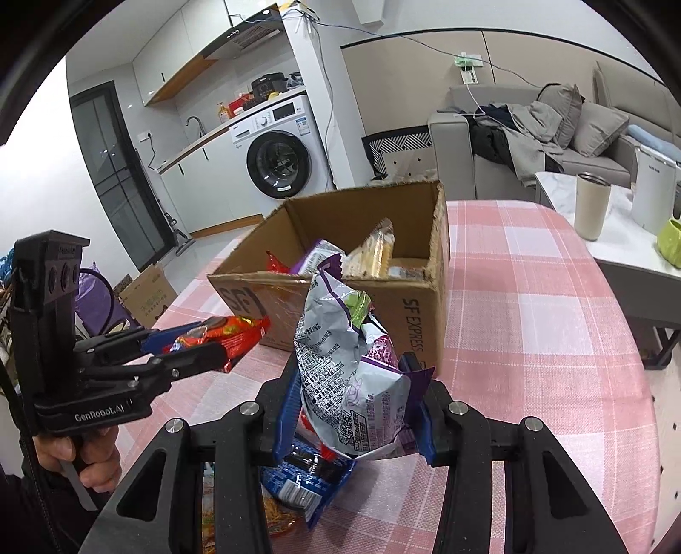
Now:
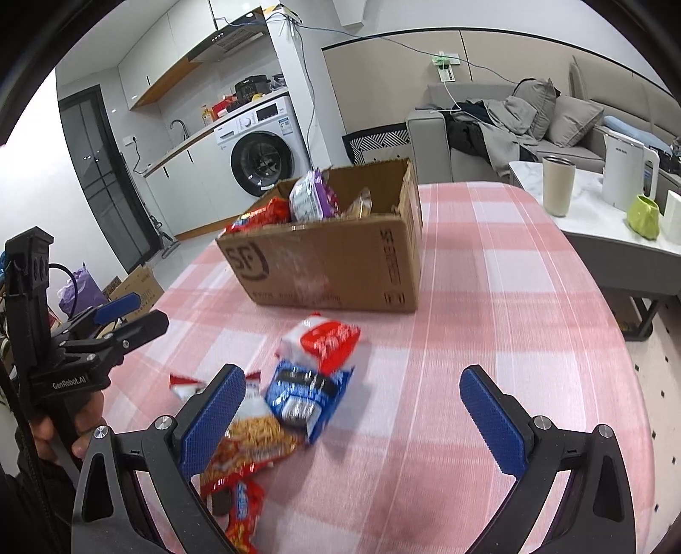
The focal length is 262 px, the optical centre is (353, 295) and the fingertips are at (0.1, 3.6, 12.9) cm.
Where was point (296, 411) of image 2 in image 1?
[293, 497]
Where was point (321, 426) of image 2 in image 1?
[320, 511]
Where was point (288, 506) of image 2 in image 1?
out of view
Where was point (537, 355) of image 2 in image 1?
[565, 438]
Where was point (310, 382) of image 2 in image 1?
[311, 466]
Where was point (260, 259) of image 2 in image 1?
[257, 305]
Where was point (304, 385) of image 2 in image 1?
[304, 468]
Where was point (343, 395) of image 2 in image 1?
[345, 482]
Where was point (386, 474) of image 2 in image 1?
out of view
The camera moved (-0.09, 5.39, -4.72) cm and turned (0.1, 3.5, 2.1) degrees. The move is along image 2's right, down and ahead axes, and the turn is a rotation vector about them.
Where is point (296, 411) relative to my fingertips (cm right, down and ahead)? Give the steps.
Same point in image 1: (293, 497)
Lens distortion: too large to triangulate
Depth by eye ≈ 18.4 cm
Right of the camera ≈ -4.4 cm
Down from the camera ≈ 9.0 cm
From the fingertips = (right, down, depth) - fingertips = (-4.4, 9.0, 18.4) - (0.1, 3.6, 12.9) = (-4.5, 5.4, 5.5) cm
Between the fingers? no
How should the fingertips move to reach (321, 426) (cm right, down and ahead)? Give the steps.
Same point in image 1: (320, 511)
Lens distortion: too large to triangulate
Depth by eye ≈ 18.8 cm
Right of the camera ≈ -2.5 cm
Down from the camera ≈ 10.4 cm
From the fingertips = (right, down, depth) - fingertips = (-2.5, 10.4, 18.8) - (0.1, 3.6, 12.9) = (-2.6, 6.8, 5.9) cm
Between the fingers? no
